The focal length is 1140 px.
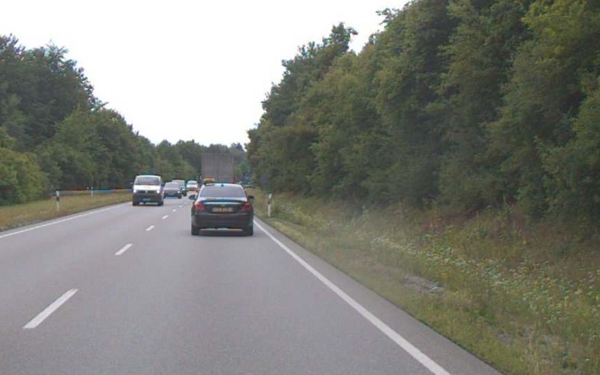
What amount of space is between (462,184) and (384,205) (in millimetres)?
13073

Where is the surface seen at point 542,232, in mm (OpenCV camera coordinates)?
(5115, 898, 24378)

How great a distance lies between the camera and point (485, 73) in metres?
30.2

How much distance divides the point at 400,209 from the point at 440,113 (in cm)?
902

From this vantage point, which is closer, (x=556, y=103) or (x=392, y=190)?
(x=556, y=103)

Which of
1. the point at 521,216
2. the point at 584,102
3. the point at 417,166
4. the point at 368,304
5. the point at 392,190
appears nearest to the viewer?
the point at 368,304

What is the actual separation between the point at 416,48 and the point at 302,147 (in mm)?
33149

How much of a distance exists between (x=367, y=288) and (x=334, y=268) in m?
3.97

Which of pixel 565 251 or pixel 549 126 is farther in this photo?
pixel 549 126

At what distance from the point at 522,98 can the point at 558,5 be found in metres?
3.80

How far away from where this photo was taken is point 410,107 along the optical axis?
36630 mm

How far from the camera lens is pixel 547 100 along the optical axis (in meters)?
22.5

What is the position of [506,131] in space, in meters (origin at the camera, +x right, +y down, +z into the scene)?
(4.57, -1.20, 25.59)

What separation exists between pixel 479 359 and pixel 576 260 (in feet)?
36.5

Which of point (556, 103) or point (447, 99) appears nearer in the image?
point (556, 103)

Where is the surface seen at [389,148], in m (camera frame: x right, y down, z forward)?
(3.50, -1.47, 45.04)

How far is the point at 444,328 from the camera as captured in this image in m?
12.2

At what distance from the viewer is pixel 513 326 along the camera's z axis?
12.6 meters

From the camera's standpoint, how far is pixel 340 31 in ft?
261

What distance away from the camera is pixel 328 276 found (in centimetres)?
1887

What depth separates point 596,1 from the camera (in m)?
23.1

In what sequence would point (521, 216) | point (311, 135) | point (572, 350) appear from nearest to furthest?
1. point (572, 350)
2. point (521, 216)
3. point (311, 135)

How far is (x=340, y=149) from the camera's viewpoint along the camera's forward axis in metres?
55.1
